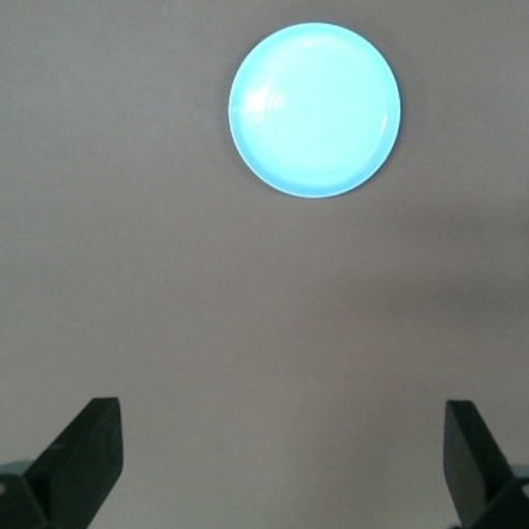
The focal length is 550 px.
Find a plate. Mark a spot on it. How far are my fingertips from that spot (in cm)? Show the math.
Where the fingertips would meet: at (282, 431), depth ≈ 16.4 cm
Plate: at (314, 105), depth ≈ 60.2 cm
Ahead = object depth − fingertip depth = 60.2 − 16.4 = 43.8 cm
Right of the fingertips ≈ 0.8 cm
Down from the fingertips ≈ -19.2 cm
Straight-line distance = √(ahead² + right² + down²) = √(43.8² + 0.8² + (-19.2)²) = 47.8 cm
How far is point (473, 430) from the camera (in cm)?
13.2
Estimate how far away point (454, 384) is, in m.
0.656
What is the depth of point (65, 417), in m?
0.668
